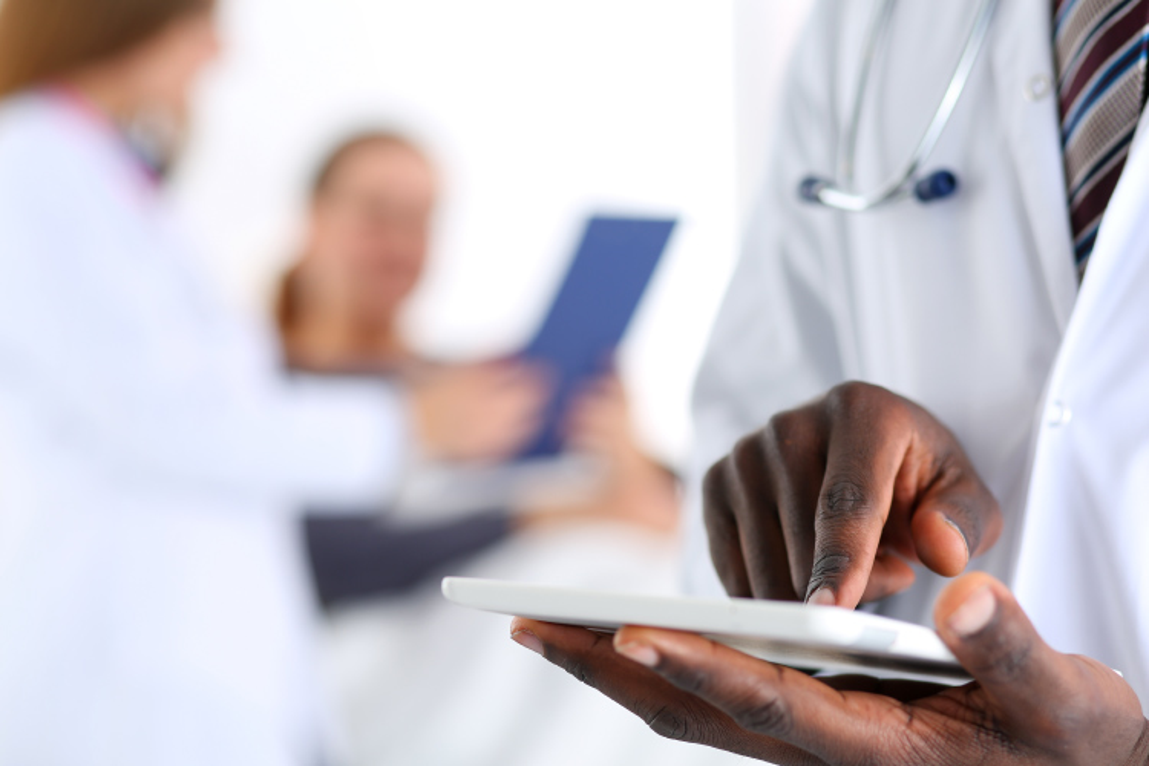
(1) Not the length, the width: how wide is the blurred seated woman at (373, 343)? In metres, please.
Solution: I'd say 0.38 m.
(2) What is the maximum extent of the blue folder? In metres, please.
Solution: close to 0.31 m
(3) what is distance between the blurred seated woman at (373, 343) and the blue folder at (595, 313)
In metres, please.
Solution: Roughly 0.27 m.
